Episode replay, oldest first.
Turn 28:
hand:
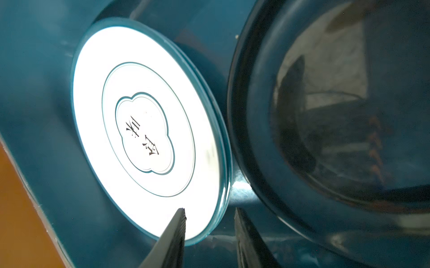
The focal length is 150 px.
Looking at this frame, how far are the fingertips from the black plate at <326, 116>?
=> 85 mm
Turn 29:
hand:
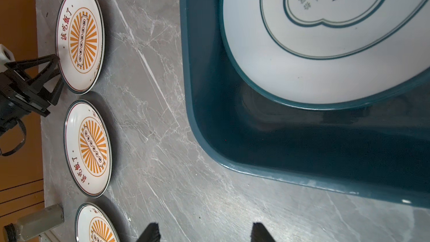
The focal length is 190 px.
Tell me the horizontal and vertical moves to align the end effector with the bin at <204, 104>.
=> 2 mm right, 23 mm up
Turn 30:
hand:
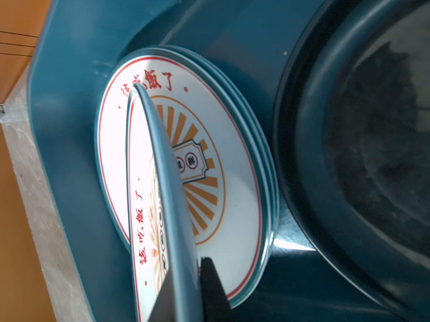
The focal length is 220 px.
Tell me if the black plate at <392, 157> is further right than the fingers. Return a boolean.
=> true
